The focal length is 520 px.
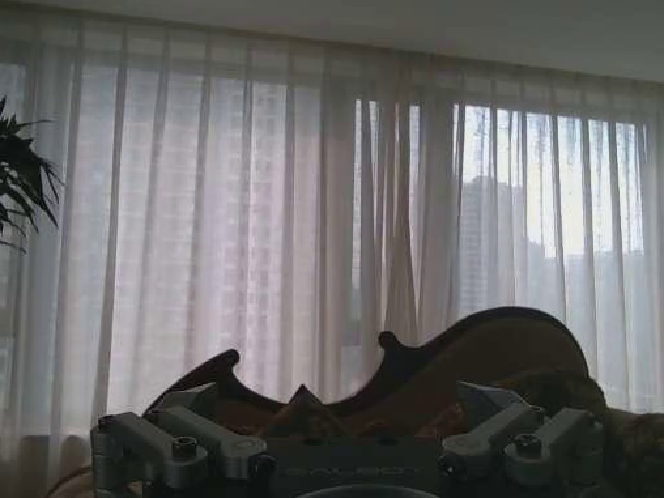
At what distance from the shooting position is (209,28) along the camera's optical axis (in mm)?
2376

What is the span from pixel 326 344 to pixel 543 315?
0.944 metres

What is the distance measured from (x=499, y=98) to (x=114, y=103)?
191.8 centimetres

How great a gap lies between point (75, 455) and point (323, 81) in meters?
2.032

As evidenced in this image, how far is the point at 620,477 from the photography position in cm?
150.5

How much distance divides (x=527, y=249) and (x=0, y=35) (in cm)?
267.3

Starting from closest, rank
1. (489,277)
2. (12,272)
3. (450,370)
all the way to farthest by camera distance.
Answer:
(450,370) < (12,272) < (489,277)

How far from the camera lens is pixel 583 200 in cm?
276.2

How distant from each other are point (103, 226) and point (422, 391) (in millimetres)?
1515

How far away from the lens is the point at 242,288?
231.7cm

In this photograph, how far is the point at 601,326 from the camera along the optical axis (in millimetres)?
2678

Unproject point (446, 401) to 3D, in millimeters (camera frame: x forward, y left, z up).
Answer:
(1730, -386, -519)

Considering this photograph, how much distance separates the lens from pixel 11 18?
2238 millimetres

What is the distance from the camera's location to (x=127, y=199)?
2.258 metres

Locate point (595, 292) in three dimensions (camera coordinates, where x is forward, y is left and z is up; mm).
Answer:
(2698, -1365, -226)

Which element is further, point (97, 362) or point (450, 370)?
point (97, 362)

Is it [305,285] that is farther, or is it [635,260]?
[635,260]

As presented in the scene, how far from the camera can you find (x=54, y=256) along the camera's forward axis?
216.4cm

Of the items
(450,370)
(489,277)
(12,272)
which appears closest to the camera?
(450,370)

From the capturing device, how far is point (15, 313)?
211.3cm

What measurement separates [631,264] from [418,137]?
4.360ft

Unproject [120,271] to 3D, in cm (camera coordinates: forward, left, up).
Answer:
(221.1, 92.8, -9.7)

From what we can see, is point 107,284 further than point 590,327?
No
